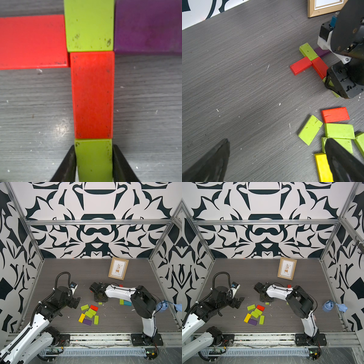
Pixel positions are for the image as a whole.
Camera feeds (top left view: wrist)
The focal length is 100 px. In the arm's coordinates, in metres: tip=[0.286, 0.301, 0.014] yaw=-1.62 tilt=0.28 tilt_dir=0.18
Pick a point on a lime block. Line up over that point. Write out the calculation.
Lime block: at (93, 151)
Going straight down, the gripper lands at: (96, 149)
Offset right in the image ≈ -0.002 m
Offset up in the image ≈ 0.014 m
Image right, in the arm's axes = (cos(yaw), sin(yaw)) = (cos(-1.62), sin(-1.62)) = (-0.049, -0.999)
Image up, in the arm's axes = (-sin(yaw), cos(yaw)) = (0.999, -0.049)
Move = offset right × image right + offset up × image up = -0.002 × (-0.049, -0.999) + 0.014 × (0.999, -0.049) = (0.014, 0.001) m
Target = tip + move = (0.286, 0.301) + (0.014, 0.001) = (0.300, 0.302) m
Length of the move = √(0.014² + 0.001²) = 0.014 m
Lined up before the move (within 0.02 m)? 0.014 < 0.02, so yes
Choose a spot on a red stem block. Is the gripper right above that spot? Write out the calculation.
Red stem block: at (92, 94)
Going straight down, the gripper lands at: (96, 149)
Offset right in the image ≈ -0.002 m
Offset up in the image ≈ 0.053 m
Image right, in the arm's axes = (cos(yaw), sin(yaw)) = (cos(-1.62), sin(-1.62)) = (-0.049, -0.999)
Image up, in the arm's axes = (-sin(yaw), cos(yaw)) = (0.999, -0.049)
Move = offset right × image right + offset up × image up = -0.002 × (-0.049, -0.999) + 0.053 × (0.999, -0.049) = (0.053, -0.001) m
Target = tip + move = (0.286, 0.301) + (0.053, -0.001) = (0.339, 0.300) m
Length of the move = √(0.053² + (-0.001)²) = 0.053 m
Lined up (within 0.02 m)? 0.053 ≥ 0.02, so no
